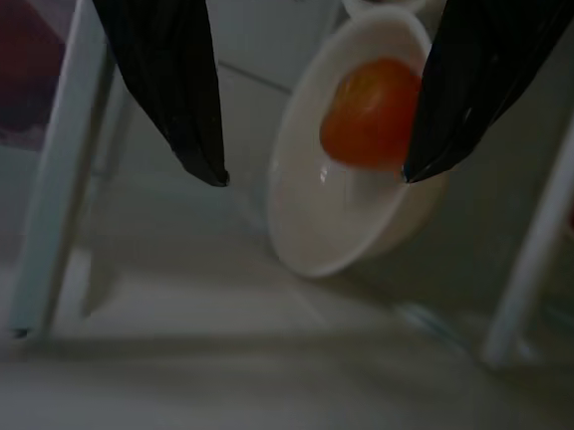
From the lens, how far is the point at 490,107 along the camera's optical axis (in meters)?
0.08

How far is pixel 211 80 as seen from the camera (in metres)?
0.09

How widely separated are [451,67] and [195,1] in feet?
0.17

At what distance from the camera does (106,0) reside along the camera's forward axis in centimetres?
6.5

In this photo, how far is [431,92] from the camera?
91mm

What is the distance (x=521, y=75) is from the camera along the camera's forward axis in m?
0.07

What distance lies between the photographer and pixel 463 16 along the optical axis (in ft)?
0.25

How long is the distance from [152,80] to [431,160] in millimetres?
64

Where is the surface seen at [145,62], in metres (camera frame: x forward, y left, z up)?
(0.069, 0.024, 0.026)

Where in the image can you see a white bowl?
(312, 220)

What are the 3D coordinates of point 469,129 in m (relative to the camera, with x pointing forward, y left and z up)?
(0.084, -0.038, 0.018)

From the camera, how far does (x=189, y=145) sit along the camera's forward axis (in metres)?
0.09

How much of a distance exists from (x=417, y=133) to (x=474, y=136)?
0.061 ft

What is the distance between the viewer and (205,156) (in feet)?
0.29

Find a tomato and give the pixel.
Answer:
[371,110]
